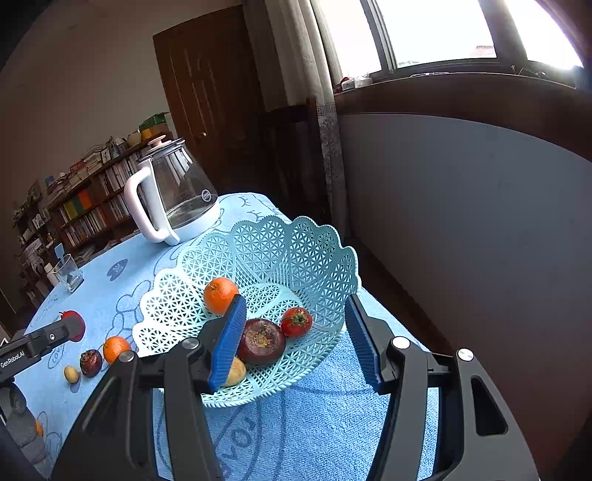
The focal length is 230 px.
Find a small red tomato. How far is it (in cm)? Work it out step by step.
Pixel: (296, 319)
Endpoints: (281, 322), (312, 322)
Apparent span = 312 - 281 = 31 px
Physical span ≈ 2.5 cm
Depth = focal length × physical span / apparent span = 230 × 2.5 / 31 = 18.5 cm
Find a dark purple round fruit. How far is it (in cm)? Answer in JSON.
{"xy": [262, 345], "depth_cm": 16.1}
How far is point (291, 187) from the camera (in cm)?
137.0
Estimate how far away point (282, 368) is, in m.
0.154
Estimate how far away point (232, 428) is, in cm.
12.3
